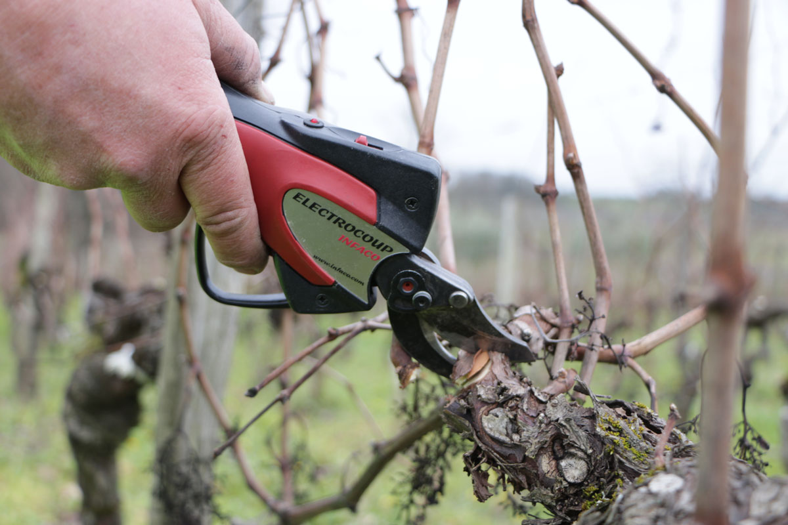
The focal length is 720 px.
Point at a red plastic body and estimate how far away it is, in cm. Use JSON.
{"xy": [302, 176], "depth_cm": 26.0}
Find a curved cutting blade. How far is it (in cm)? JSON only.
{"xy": [421, 343], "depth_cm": 27.2}
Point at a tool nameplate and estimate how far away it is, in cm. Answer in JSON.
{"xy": [337, 239], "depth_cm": 26.4}
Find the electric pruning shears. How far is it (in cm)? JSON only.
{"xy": [354, 232], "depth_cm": 26.1}
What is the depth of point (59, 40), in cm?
22.0
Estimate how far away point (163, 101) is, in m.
0.23
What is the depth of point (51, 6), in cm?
21.8
